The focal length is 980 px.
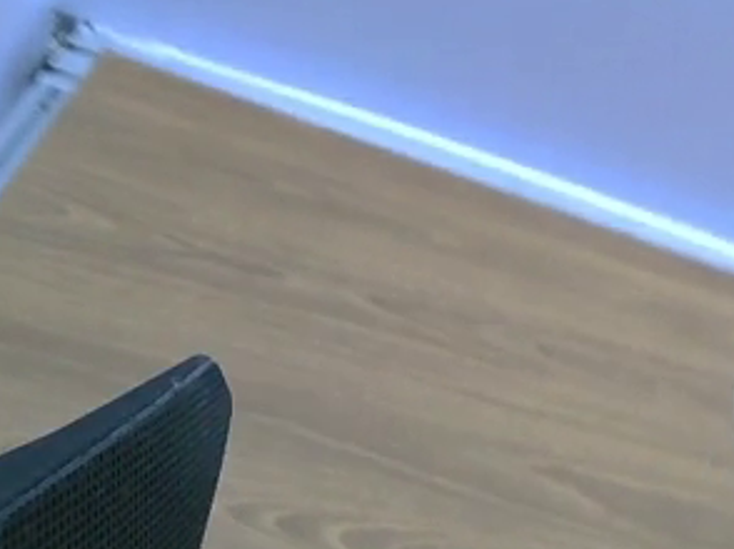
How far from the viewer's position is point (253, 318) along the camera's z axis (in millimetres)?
616

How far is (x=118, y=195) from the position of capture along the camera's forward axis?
65.4 cm

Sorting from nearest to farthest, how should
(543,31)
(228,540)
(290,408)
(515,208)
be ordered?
(228,540), (290,408), (543,31), (515,208)

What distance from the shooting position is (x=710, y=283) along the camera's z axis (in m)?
0.735

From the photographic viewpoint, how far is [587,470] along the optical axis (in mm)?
599

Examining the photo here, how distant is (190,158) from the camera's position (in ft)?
2.265

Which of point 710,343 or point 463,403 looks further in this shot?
point 710,343

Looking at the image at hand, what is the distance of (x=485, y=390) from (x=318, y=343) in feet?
0.358

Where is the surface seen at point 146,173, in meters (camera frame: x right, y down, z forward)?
(-0.143, -0.067, 0.672)

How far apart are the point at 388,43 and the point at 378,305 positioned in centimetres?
20.3

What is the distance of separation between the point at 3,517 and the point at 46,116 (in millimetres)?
634

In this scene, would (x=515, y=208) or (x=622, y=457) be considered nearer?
(x=622, y=457)

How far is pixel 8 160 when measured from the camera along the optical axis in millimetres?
655

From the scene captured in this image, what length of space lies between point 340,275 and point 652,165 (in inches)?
10.45

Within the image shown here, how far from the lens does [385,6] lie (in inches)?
27.39

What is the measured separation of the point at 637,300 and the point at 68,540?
2.110ft

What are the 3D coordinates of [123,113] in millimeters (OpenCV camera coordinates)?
(-164, -111, 703)

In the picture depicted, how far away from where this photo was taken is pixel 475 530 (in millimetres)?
557

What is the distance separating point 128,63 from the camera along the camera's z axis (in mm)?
736

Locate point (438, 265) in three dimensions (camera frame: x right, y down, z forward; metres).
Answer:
(0.051, -0.006, 0.680)

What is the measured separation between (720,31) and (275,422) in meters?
0.392

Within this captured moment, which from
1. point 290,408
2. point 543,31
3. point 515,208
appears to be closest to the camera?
point 290,408

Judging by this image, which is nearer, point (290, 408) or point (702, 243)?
point (290, 408)
